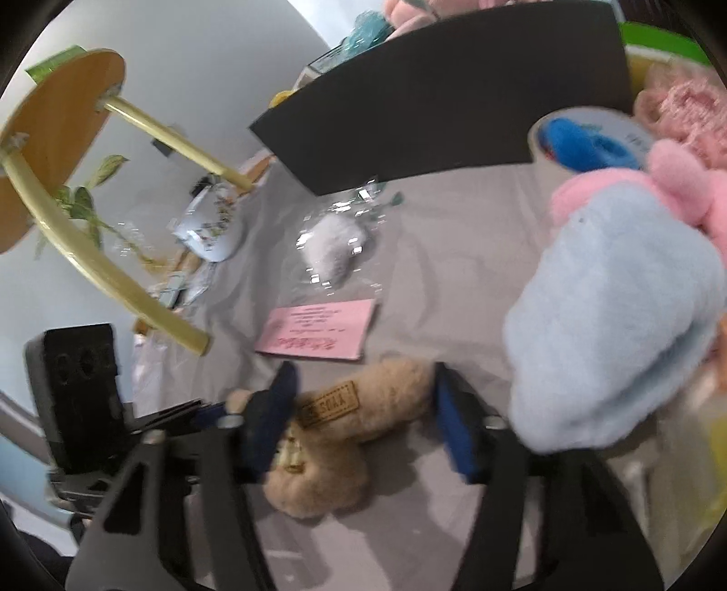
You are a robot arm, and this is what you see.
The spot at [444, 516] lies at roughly 8.5 centimeters from the camera.
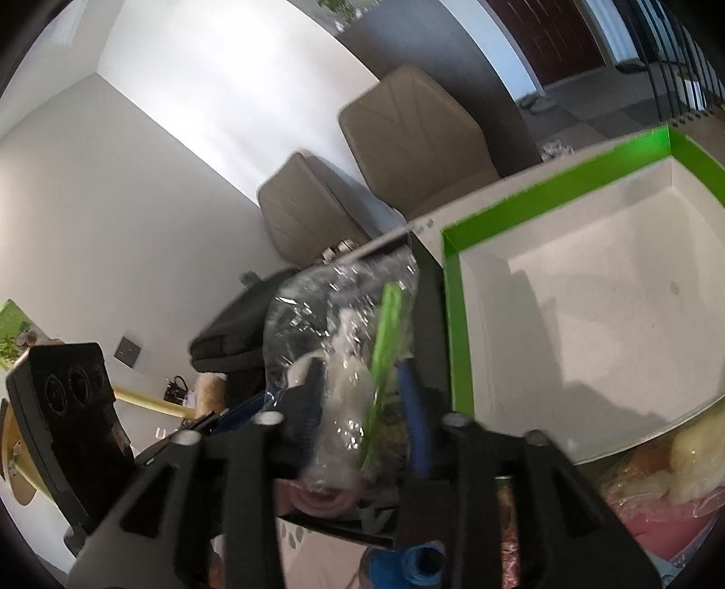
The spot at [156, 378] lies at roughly 74.0 centimeters from the camera.
